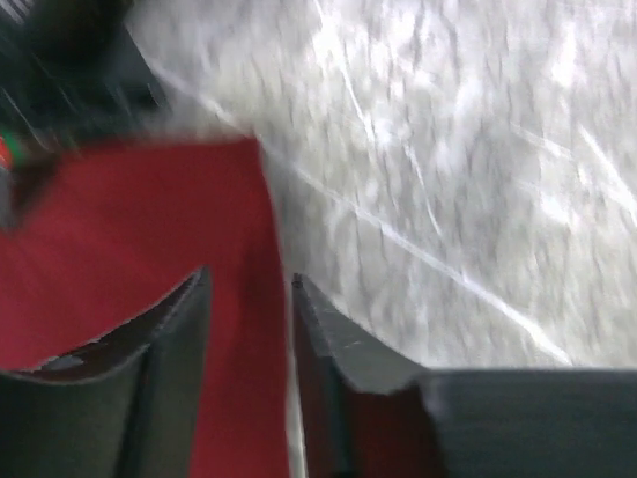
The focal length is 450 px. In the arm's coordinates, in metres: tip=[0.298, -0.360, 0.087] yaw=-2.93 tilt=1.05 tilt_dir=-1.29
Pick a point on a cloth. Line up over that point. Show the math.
Cloth: pixel (127, 220)
Where the gripper would land: (273, 290)
Offset right in the picture ≈ -0.070 m
Offset up in the picture ≈ 0.031 m
Picture right, in the arm's axes = (cos(yaw), sin(yaw)) = (cos(-2.93), sin(-2.93)) = (-0.978, -0.210)
Picture up, in the arm's axes = (-sin(yaw), cos(yaw)) = (0.210, -0.978)
Move = offset right × picture right + offset up × picture up = -0.070 × (-0.978, -0.210) + 0.031 × (0.210, -0.978) = (0.075, -0.016) m
Target = tip + move = (0.298, -0.360) + (0.075, -0.016) = (0.373, -0.376) m
Distance to move = √(0.075² + (-0.016)²) = 0.077 m
Lined up before moving (within 0.02 m)? 0.077 ≥ 0.02, so no
